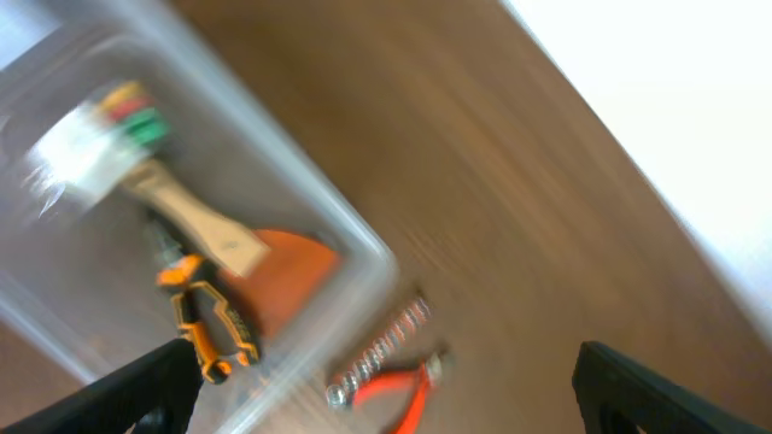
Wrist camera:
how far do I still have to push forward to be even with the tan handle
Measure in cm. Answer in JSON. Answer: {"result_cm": 22.6}
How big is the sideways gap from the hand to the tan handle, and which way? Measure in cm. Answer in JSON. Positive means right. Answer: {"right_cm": -13.7}
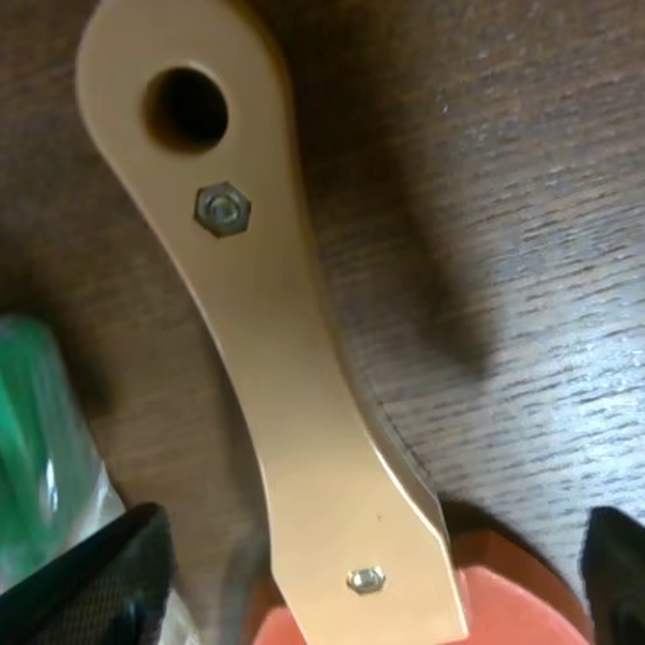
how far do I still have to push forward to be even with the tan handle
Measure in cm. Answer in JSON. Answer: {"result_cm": 0.8}
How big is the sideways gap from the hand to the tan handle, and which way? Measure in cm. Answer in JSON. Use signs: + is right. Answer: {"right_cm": -0.3}
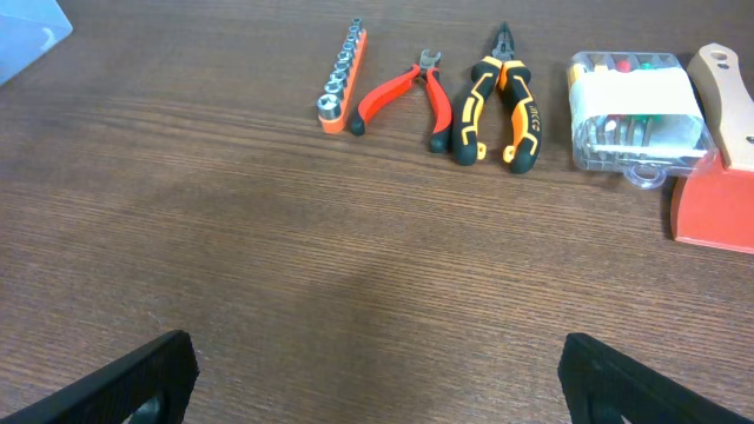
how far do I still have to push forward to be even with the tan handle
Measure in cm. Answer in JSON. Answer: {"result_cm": 22.5}
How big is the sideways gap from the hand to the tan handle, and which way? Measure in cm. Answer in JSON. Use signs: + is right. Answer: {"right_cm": 24.6}
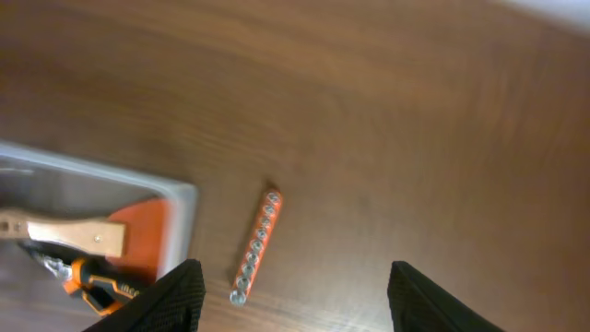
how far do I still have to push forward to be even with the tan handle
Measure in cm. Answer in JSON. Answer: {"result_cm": 16.6}
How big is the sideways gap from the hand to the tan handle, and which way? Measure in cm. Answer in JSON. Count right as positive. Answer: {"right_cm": -19.7}
